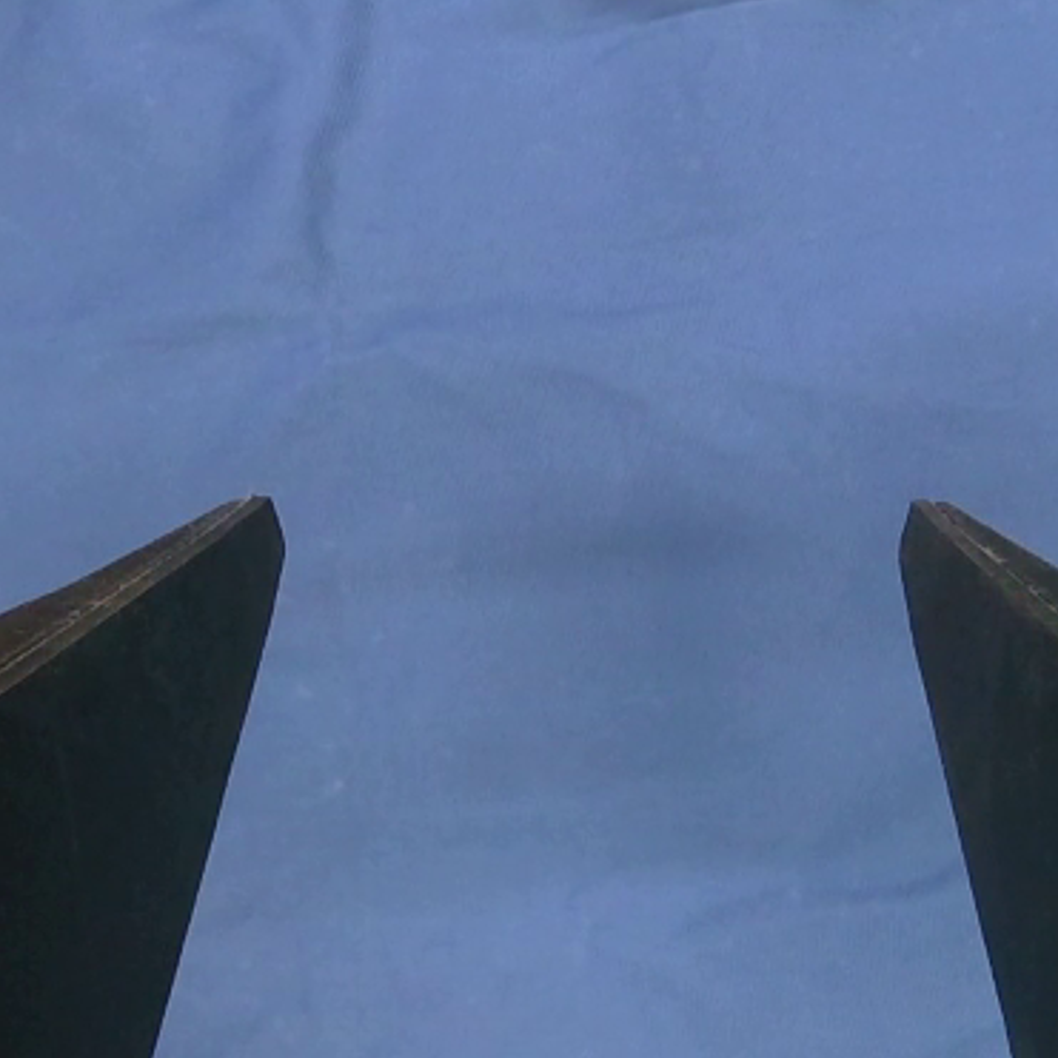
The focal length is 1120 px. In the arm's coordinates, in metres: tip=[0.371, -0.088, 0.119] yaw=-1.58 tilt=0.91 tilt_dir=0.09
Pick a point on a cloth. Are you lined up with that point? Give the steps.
Cloth: at (166, 175)
Going straight down, the gripper lands at: (663, 486)
Error right in the picture ~ -0.117 m
Error up in the picture ~ 0.072 m
Picture right, in the arm's axes = (cos(yaw), sin(yaw)) = (cos(-1.58), sin(-1.58)) = (-0.009, -1.000)
Picture up, in the arm's axes = (-sin(yaw), cos(yaw)) = (1.000, -0.009)
Move = error right * picture right + error up * picture up = -0.117 * (-0.009, -1.000) + 0.072 * (1.000, -0.009) = (0.073, 0.116) m
Target = tip + move = (0.371, -0.088) + (0.073, 0.116) = (0.444, 0.028) m
Length of the move = sqrt(0.073**2 + 0.116**2) = 0.137 m
Lined up (within 0.02 m)? 0.137 >= 0.02, so no
